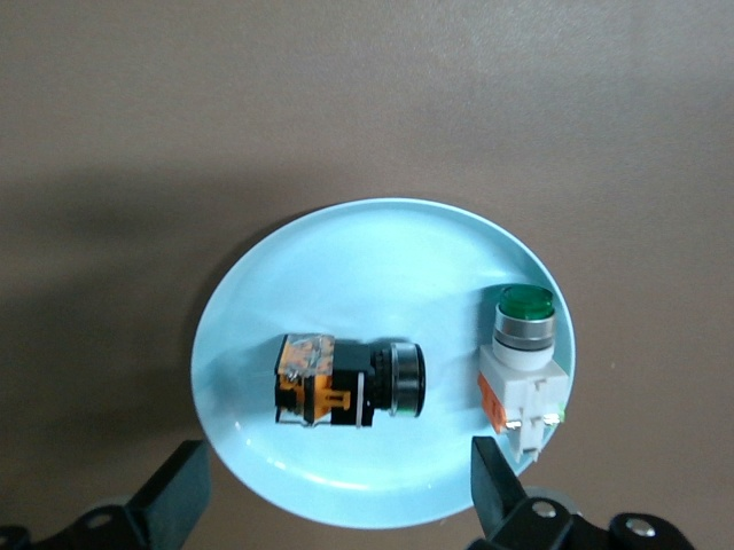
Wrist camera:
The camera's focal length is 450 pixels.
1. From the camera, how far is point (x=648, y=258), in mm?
222 mm
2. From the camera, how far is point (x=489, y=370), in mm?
218 mm
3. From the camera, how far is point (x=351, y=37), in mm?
177 mm
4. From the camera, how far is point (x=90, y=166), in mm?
188 mm
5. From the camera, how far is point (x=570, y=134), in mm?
197 mm
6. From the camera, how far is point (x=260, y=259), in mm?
199 mm
